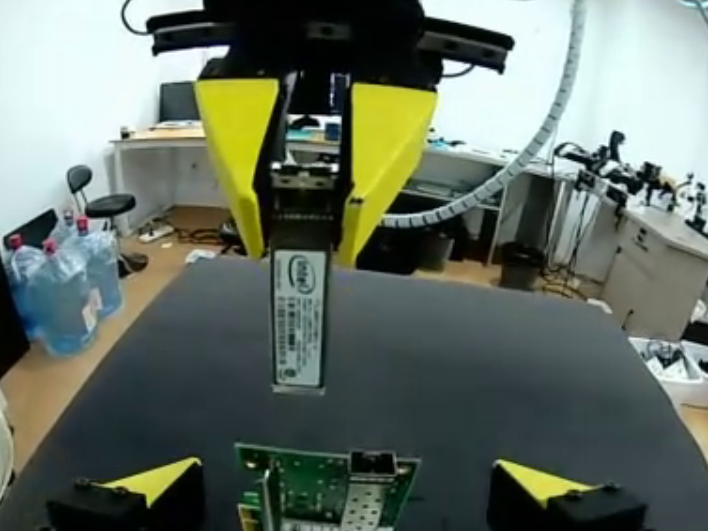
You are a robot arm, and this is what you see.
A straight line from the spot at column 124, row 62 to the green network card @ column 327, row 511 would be 2.993 meters long.
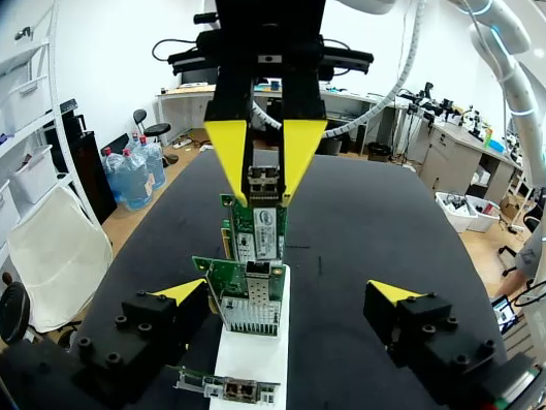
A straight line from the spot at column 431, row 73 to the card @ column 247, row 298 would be 3.274 meters long.
